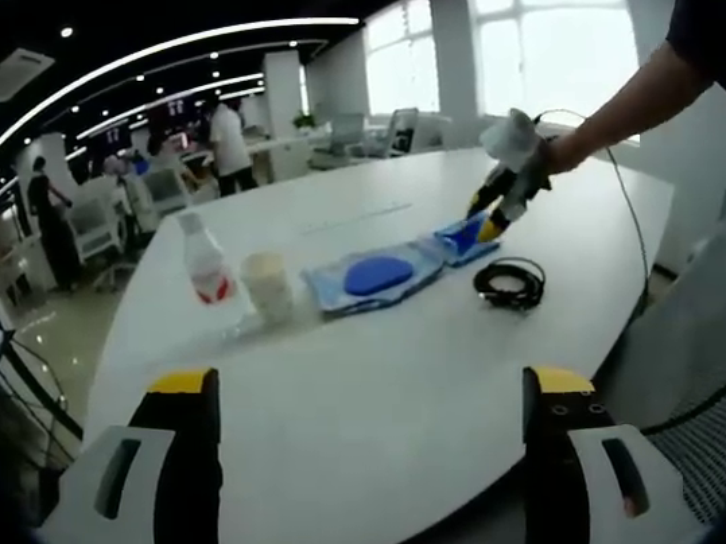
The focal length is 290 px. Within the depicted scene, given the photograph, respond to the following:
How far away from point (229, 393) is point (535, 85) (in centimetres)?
285.7

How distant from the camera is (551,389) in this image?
0.079 meters

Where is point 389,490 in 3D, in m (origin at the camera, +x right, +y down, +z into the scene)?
(0.020, 0.176, 0.178)

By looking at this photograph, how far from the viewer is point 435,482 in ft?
0.586

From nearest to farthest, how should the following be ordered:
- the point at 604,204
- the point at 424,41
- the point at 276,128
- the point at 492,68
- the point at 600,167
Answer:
the point at 604,204 → the point at 600,167 → the point at 492,68 → the point at 424,41 → the point at 276,128

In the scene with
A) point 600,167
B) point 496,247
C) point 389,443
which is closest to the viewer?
point 389,443

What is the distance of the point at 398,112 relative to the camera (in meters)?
2.671

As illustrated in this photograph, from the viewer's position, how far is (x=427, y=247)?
1.539ft

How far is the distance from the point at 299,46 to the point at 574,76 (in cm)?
526.3

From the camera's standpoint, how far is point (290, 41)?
3883 millimetres

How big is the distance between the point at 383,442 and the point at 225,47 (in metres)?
5.670

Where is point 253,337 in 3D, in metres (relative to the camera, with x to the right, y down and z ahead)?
(-0.144, 0.088, 0.352)

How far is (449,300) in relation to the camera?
0.378m

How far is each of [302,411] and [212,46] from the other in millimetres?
5590

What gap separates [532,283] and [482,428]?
241mm

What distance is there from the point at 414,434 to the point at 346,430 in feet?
0.200

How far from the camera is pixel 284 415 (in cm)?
25.0

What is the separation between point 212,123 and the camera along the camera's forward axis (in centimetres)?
216.7

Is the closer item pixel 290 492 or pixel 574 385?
pixel 574 385

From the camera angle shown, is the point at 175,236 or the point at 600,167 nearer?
the point at 175,236

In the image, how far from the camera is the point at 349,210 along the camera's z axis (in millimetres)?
722

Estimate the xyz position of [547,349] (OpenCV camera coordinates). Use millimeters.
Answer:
(213, 94, 274)
